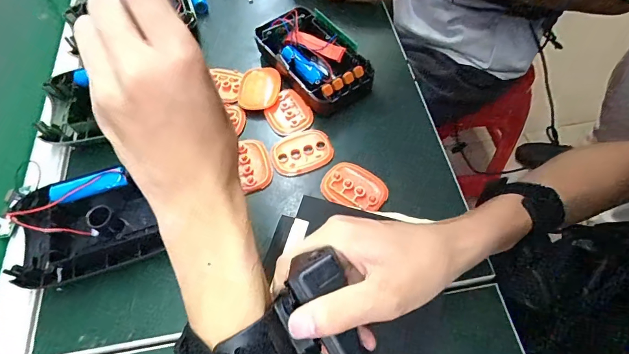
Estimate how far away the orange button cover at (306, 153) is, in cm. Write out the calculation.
Endpoints: (271, 162), (331, 142)
Actual size ≈ 6.5 cm
Size in the image = √((331 − 271)² + (162 − 142)²) = 63 px
Focal length ≈ 380 px
Distance from the camera = focal length × actual size ÷ size in the image = 380 × 6.5 ÷ 63 = 39.2 cm
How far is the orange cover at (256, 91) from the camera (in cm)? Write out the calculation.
Endpoints: (238, 88), (280, 88)
Actual size ≈ 4.9 cm
Size in the image = 280 − 238 = 42 px
Distance from the camera = focal length × actual size ÷ size in the image = 380 × 4.9 ÷ 42 = 44.3 cm
